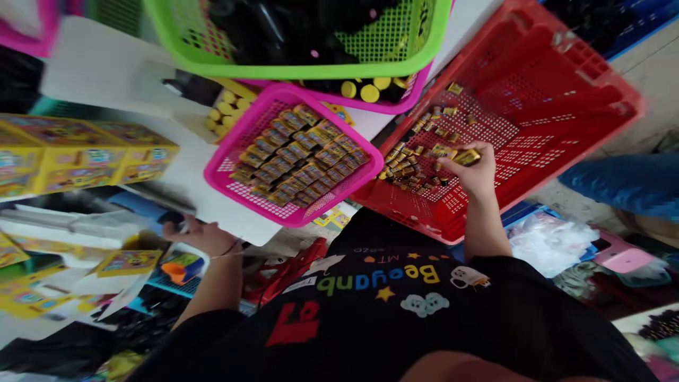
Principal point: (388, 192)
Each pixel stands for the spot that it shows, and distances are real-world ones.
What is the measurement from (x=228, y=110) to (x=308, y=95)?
0.209 m

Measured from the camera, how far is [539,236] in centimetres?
116.7

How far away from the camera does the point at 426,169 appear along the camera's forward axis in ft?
2.290

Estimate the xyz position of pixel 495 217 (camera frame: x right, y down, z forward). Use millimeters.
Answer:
(203, 64, 319)

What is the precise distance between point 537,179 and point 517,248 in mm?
1114

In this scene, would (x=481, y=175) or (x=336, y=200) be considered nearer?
(x=481, y=175)

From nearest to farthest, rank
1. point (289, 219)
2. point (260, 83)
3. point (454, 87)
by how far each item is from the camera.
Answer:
point (260, 83) → point (289, 219) → point (454, 87)

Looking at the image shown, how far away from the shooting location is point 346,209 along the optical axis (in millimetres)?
1023

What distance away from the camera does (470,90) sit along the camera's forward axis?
564 mm

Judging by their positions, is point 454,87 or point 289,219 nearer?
point 289,219

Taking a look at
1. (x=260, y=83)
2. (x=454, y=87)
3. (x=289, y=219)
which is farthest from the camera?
(x=454, y=87)

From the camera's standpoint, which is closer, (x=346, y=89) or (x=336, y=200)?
(x=346, y=89)

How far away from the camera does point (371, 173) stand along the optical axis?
0.355m

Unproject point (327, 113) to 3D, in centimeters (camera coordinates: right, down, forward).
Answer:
(-10.8, -18.2, 29.8)

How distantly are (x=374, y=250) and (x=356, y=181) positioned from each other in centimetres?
18.9

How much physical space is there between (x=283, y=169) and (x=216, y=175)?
0.146 meters

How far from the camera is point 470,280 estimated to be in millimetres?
212

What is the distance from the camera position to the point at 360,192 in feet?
1.629

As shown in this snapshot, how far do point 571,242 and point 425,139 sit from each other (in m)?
1.380

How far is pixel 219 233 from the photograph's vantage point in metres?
0.367

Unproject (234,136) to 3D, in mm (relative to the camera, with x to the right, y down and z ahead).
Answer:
(-299, -142, 327)

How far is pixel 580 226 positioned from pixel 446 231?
1147 mm

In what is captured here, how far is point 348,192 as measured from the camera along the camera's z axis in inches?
15.03
